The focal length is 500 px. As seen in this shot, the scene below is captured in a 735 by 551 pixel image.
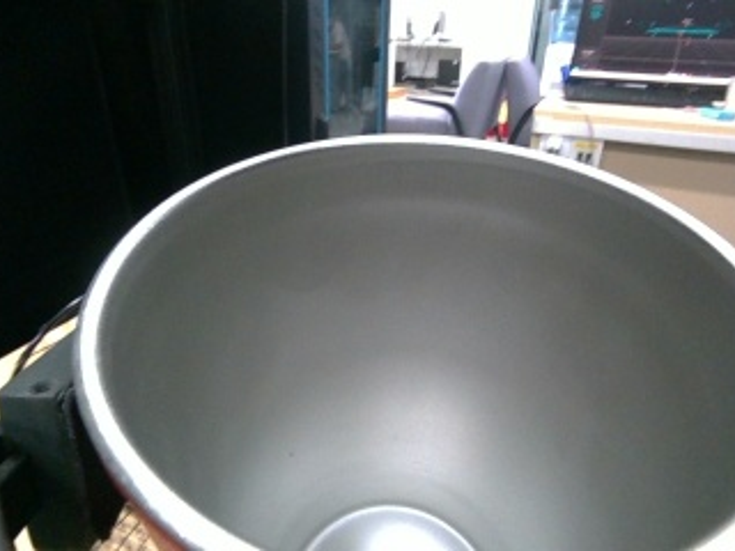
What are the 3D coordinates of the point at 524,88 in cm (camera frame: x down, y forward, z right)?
(-121.1, 323.0, 101.5)

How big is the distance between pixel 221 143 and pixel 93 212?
0.415m

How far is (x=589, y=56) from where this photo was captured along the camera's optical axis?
5.483 feet

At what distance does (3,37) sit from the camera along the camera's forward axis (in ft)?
3.312

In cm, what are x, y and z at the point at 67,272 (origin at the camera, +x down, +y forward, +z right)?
(-0.9, 126.1, -76.9)

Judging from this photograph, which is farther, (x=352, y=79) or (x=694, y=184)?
(x=352, y=79)

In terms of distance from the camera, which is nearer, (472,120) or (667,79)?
(667,79)

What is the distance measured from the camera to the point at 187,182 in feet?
4.928

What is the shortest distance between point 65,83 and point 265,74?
48.6 centimetres

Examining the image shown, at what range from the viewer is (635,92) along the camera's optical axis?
160.2 cm

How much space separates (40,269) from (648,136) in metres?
1.591

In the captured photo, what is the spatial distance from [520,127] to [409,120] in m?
0.763

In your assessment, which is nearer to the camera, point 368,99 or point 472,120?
point 368,99

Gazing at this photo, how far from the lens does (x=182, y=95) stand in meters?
1.412

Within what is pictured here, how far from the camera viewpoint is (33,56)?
1.074 meters

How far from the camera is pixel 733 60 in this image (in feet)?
5.041

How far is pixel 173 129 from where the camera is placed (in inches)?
56.78

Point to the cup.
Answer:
[449, 354]
